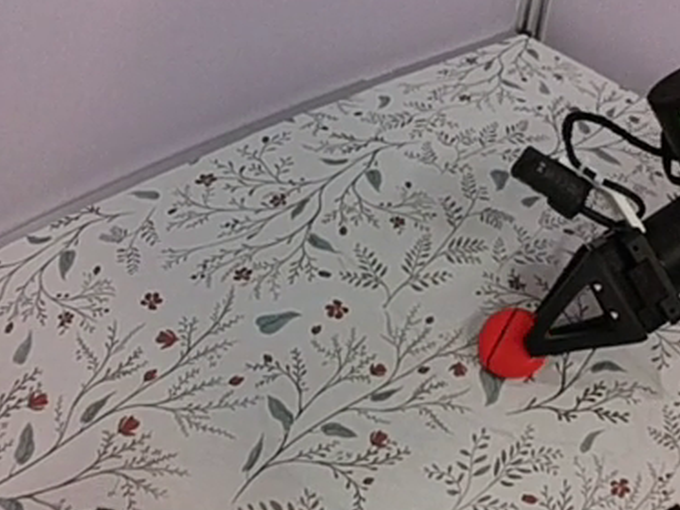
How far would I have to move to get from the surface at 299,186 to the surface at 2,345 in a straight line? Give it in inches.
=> 11.4 inches or so.
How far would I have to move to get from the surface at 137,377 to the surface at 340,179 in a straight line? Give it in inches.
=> 10.1 inches or so.
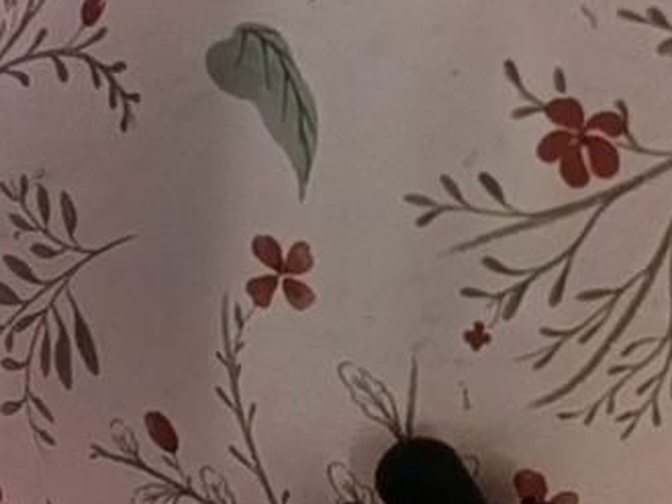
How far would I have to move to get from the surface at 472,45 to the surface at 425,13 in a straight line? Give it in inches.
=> 0.3 inches or so.
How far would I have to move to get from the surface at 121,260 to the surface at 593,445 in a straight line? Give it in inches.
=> 3.3 inches or so.
